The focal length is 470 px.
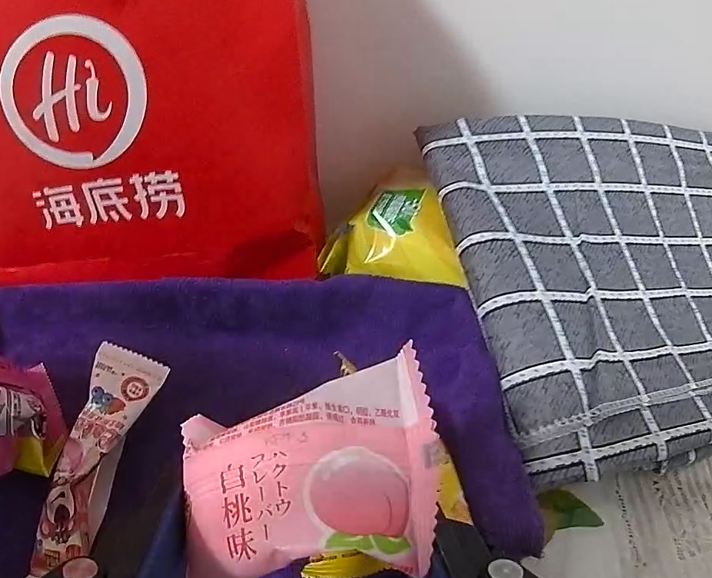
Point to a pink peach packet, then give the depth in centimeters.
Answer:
(307,475), 8.7 centimeters

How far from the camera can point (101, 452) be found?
6.92 inches

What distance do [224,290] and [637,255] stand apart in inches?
9.90

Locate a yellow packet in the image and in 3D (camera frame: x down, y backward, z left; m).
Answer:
(399, 228), at (-0.035, -0.274, -0.025)

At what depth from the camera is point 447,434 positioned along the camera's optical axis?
0.19m

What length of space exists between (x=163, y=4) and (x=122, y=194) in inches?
4.08

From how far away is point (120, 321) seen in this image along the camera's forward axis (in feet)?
0.85

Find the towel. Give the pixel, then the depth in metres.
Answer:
[222,328], 0.260 metres

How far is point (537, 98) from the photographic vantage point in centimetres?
31.3

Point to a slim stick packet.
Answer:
[91, 444]

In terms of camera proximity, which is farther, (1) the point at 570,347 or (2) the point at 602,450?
(1) the point at 570,347

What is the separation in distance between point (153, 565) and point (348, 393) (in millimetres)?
55

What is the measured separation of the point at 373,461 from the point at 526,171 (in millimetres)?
243

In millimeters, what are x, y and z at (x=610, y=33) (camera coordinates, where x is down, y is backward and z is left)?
(-195, -278, -193)

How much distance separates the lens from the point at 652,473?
204 millimetres

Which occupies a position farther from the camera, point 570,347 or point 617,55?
point 617,55

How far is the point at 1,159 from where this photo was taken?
0.658 feet

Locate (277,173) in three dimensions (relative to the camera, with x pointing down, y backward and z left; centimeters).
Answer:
(-5.8, -22.7, 3.7)

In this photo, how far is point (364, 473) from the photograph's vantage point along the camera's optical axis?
87 mm

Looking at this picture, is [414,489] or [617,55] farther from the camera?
[617,55]

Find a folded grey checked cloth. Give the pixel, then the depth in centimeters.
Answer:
[630, 274], 25.4 centimeters

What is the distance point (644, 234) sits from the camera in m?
0.27
